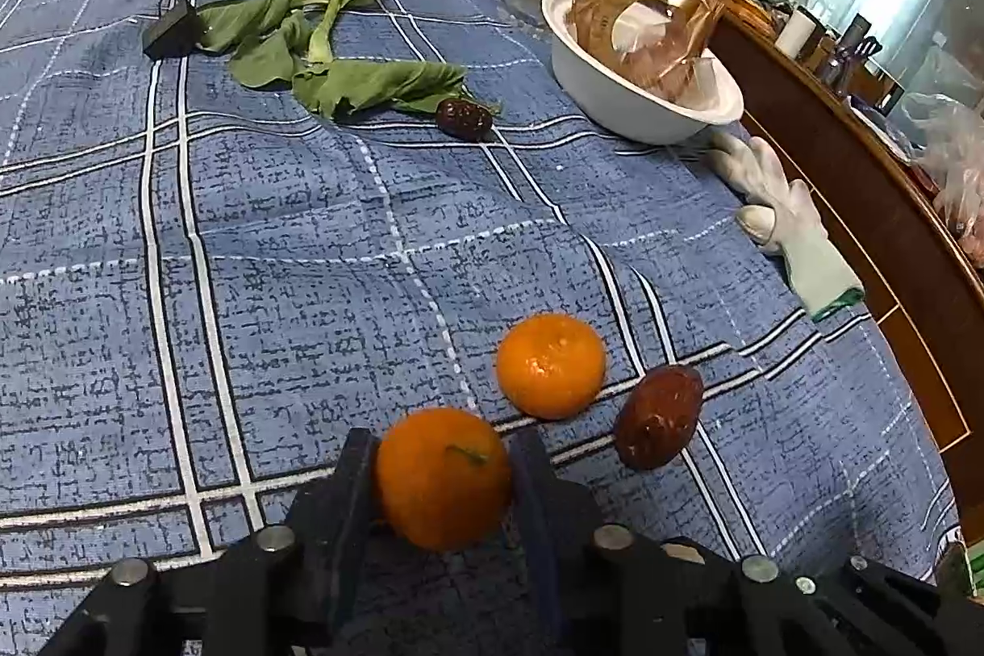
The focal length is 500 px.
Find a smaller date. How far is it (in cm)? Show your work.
Location: (464, 118)
Edge pixels: (436, 110), (492, 128)
Apparent size = √((492 − 436)² + (128 − 110)²) = 59 px
Physical size ≈ 2.8 cm
Distance = focal length × physical size ÷ apparent size = 500 × 2.8 ÷ 59 = 23.7 cm
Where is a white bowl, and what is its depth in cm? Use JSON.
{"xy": [637, 98], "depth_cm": 24.4}
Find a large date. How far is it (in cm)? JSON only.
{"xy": [658, 415], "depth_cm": 14.0}
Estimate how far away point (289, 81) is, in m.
0.21
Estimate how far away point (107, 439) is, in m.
0.10
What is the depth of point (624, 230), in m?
0.22
